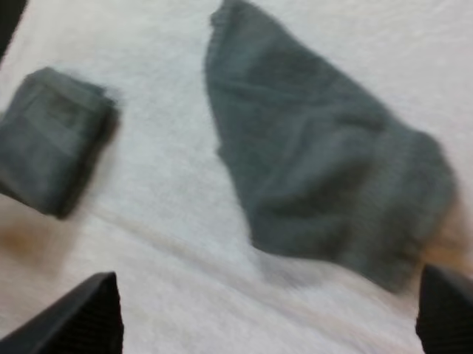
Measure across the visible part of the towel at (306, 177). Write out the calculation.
Physical size ≈ 17.5 cm
Edges: (255, 247), (369, 94)
Size in pixels = √((369 - 255)² + (247 - 94)²) = 191 px
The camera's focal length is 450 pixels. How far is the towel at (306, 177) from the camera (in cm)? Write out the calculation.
Distance from the camera = focal length × physical size / size in pixels = 450 × 17.5 / 191 = 41.2 cm
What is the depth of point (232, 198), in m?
0.452
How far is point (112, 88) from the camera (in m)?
0.535
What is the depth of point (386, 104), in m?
0.417
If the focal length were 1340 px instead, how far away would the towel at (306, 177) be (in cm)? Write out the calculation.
Distance from the camera = focal length × physical size / size in pixels = 1340 × 17.5 / 191 = 122.8 cm
